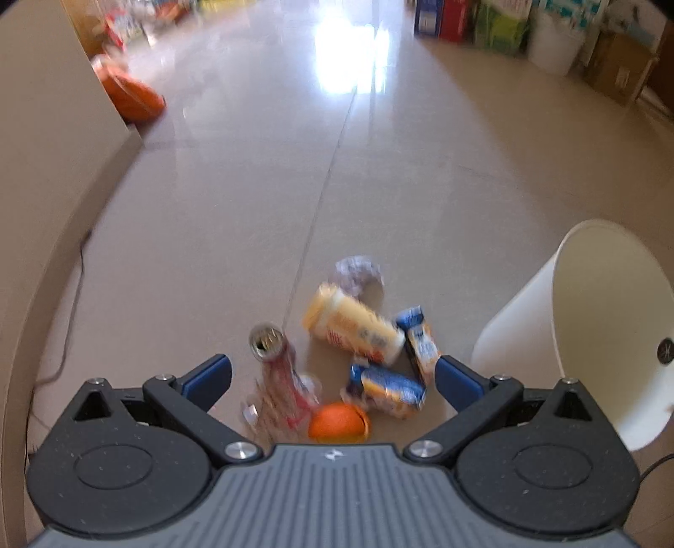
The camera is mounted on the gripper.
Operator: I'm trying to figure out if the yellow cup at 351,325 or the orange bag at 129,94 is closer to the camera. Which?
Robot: The yellow cup, it seems.
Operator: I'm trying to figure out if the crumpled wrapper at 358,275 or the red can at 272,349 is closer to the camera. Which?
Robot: The red can, it seems.
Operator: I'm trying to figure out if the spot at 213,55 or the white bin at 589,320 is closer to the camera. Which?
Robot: The white bin at 589,320, it seems.
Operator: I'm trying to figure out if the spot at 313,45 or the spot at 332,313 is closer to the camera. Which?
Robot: The spot at 332,313, it seems.
